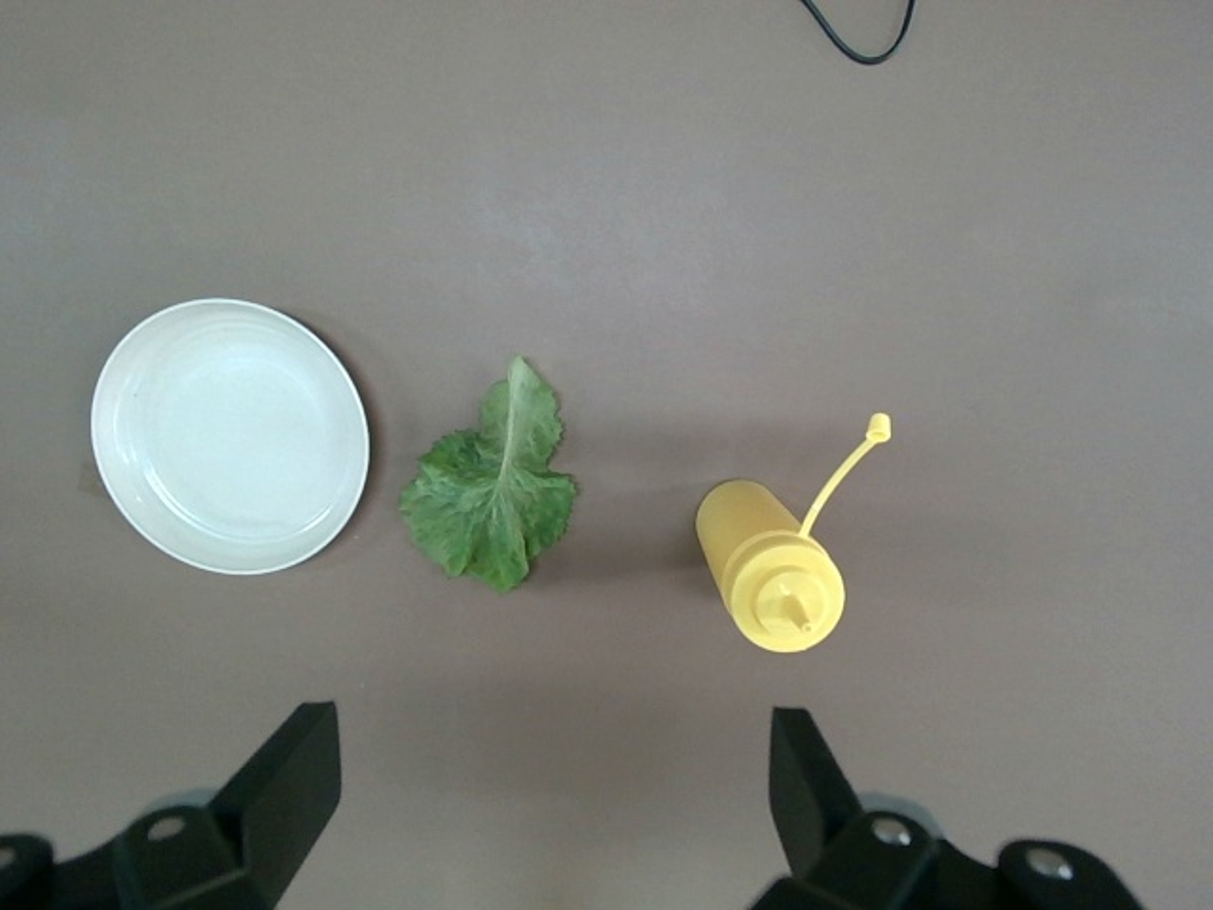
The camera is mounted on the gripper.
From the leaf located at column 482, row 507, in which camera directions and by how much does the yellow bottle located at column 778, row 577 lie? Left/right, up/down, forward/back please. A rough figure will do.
181 mm right, 27 mm down, 150 mm back
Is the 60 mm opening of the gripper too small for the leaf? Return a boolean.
true
